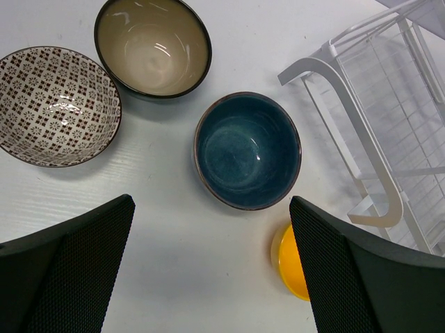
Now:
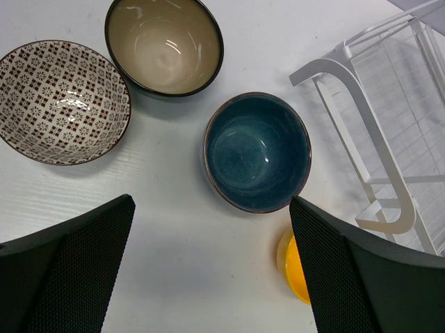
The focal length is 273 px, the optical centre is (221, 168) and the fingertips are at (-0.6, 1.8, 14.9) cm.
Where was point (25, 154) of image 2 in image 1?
[18, 157]
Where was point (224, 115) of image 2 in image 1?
[214, 115]
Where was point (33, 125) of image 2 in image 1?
[26, 129]
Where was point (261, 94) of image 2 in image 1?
[250, 93]
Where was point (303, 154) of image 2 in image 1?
[293, 151]
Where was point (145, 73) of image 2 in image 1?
[136, 76]
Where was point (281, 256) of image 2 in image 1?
[275, 253]
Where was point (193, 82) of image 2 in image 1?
[183, 83]
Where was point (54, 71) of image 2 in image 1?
[46, 76]
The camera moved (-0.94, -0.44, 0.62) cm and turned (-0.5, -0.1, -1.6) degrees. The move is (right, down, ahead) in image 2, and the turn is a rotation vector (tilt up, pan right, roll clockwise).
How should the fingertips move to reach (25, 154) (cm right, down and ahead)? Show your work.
Match in image 1: (18, 157)
Lens distortion: small
Without the rotation = (18, 157) rotated by (0.5, 0.1, 1.6) degrees = (19, 149)
Parallax in x = 19 − 25 = -6 px, too small to triangulate
Depth ≈ 22.8 cm
Right of the camera ≈ -16.6 cm
Down from the camera ≈ -1.2 cm
Offset = (right, down, depth) − fingertips = (-16.6, -1.2, 22.8) − (-0.6, 1.8, 14.9) = (-16.0, -3.0, 7.9) cm
Between the fingers? no
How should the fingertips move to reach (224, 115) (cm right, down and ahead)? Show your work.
Match in image 1: (214, 115)
Lens distortion: small
Without the rotation = (214, 115) rotated by (0.5, 0.1, 1.6) degrees = (216, 112)
Parallax in x = 216 − 224 = -8 px, too small to triangulate
Depth ≈ 31.9 cm
Right of the camera = (x − centre x) × depth / focal length = (224 − 221) × 31.9 / 273 = 0.4 cm
Down from the camera = (y − centre y) × depth / focal length = (115 − 168) × 31.9 / 273 = -6.2 cm
Offset = (right, down, depth) − fingertips = (0.4, -6.2, 31.9) − (-0.6, 1.8, 14.9) = (1.0, -8.0, 17.0) cm
Between the fingers? no
